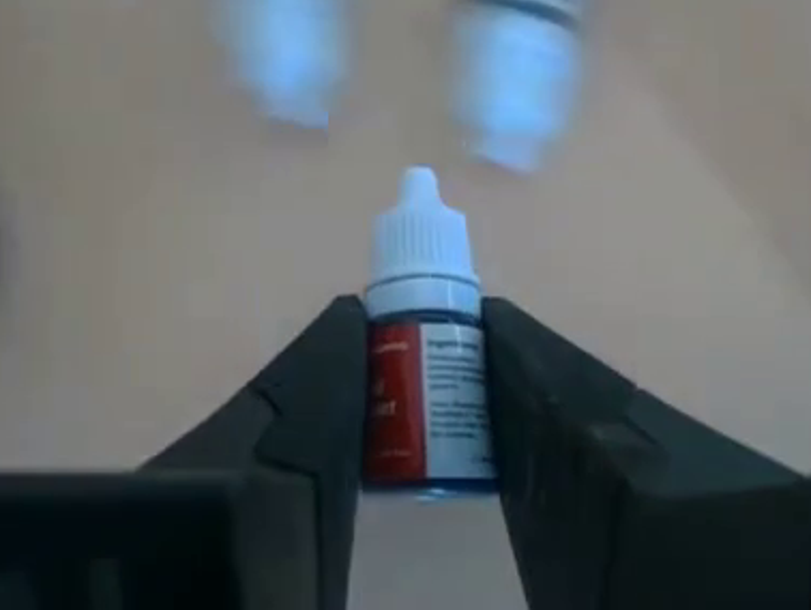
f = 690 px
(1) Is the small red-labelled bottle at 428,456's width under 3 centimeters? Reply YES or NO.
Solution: YES
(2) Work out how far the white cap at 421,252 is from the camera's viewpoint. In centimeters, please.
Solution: about 10 centimeters
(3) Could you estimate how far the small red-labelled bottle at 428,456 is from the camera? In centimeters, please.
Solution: about 8 centimeters
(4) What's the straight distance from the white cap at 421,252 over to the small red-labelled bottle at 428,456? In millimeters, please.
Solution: about 28 millimeters
